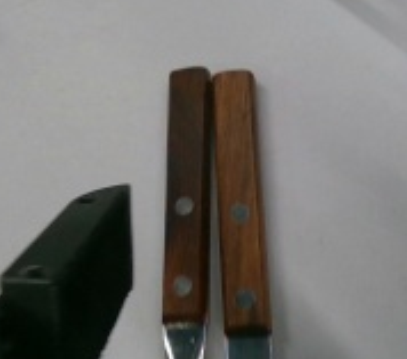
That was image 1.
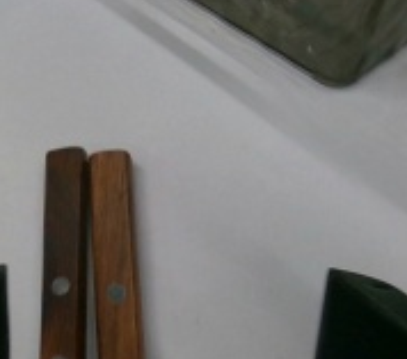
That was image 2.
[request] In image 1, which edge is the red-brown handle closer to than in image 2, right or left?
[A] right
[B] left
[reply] [A]
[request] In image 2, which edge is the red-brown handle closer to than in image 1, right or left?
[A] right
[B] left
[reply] [B]
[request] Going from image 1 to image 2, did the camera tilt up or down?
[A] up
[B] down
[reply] [A]
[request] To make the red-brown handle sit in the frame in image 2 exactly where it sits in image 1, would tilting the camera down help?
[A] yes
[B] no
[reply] [A]
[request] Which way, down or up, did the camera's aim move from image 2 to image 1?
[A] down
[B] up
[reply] [A]
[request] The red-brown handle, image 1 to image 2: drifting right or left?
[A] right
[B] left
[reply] [B]
